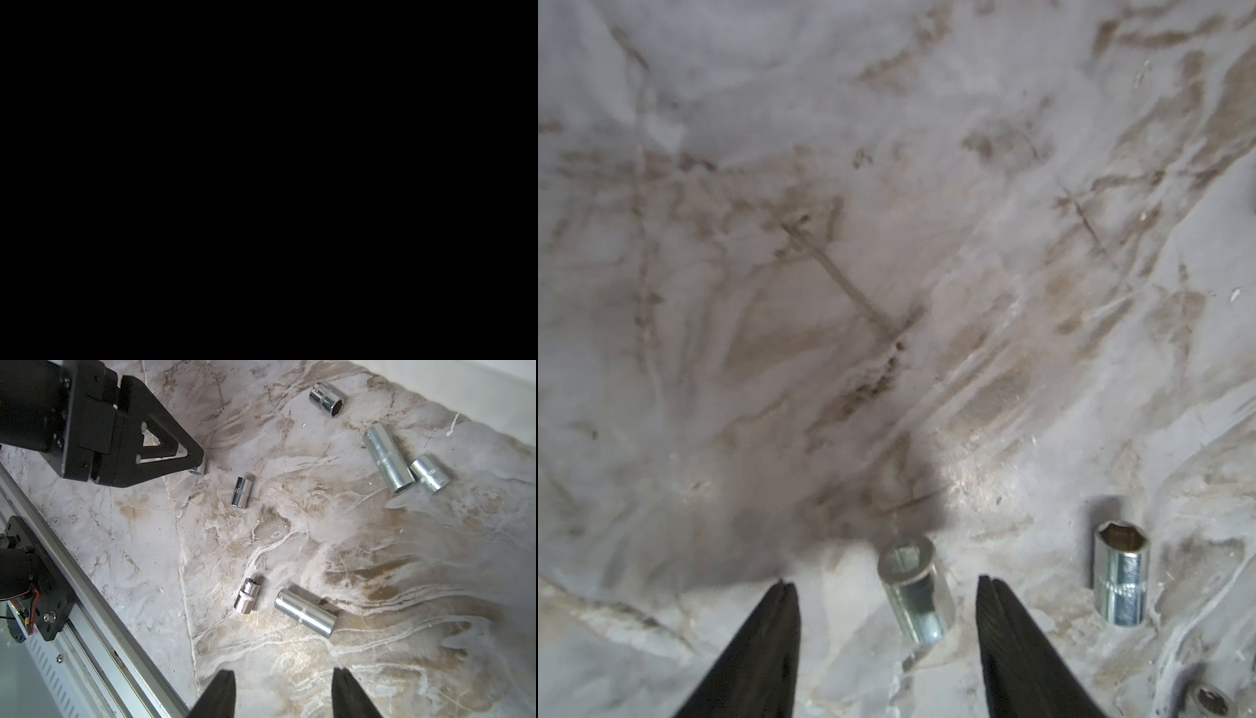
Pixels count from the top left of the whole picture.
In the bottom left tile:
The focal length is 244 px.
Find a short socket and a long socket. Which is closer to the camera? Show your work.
Short socket: pixel (246, 595), depth ≈ 20.4 cm
Long socket: pixel (304, 612), depth ≈ 18.3 cm
Comparison: 18.3 < 20.4
Closer to the camera: long socket
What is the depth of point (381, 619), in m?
0.177
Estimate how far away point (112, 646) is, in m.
0.281
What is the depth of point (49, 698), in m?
0.316
